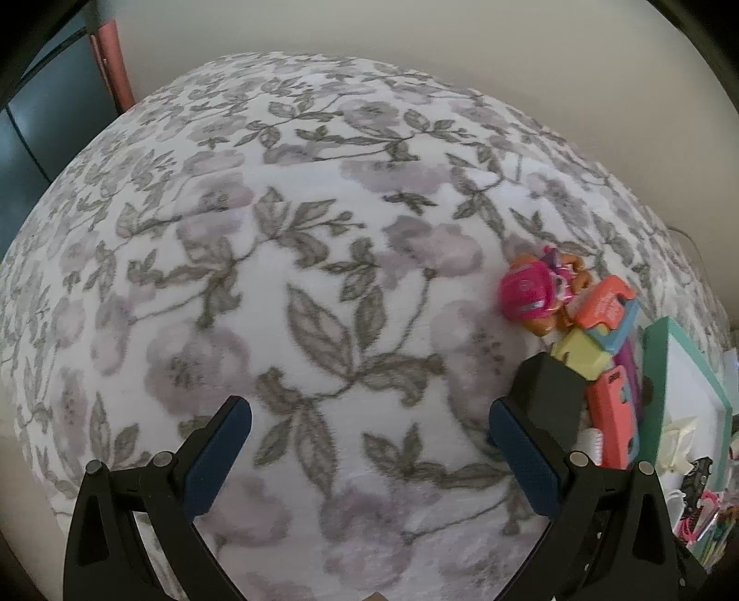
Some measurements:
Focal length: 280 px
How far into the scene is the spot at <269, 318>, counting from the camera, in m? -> 0.150 m
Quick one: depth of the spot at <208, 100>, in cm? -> 26.0 cm
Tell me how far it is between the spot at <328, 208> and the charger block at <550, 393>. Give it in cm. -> 17.3 cm
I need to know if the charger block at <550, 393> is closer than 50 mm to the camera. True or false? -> False
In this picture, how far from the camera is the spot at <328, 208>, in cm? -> 18.0 cm
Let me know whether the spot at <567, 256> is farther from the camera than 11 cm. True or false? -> True
